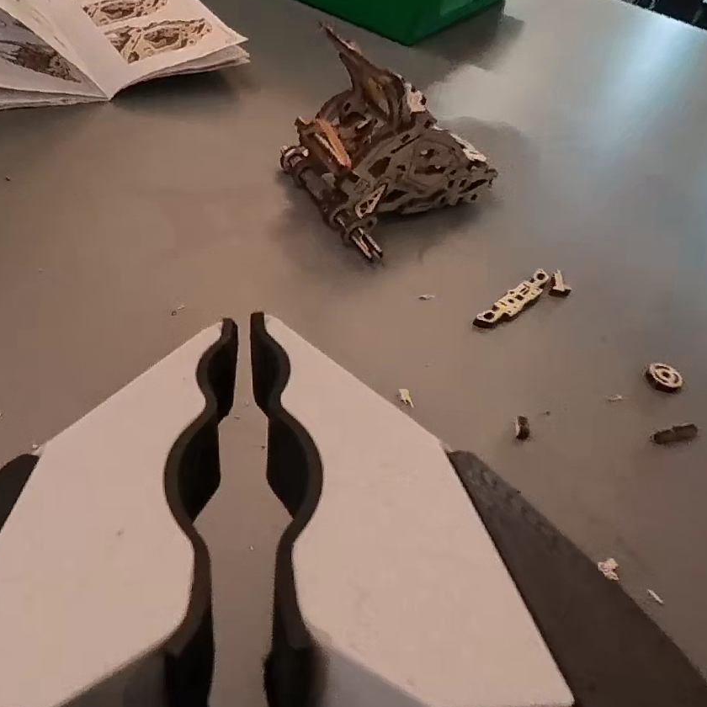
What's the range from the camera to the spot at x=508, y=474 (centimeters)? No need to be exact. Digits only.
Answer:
24
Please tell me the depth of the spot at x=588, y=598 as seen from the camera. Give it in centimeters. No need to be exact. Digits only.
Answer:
8
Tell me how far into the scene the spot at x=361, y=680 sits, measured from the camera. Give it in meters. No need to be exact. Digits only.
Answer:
0.07
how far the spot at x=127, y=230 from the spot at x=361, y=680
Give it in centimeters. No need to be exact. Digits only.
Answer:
26
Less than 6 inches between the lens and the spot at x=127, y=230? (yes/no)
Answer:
no
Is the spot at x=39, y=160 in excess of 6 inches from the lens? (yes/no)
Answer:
yes
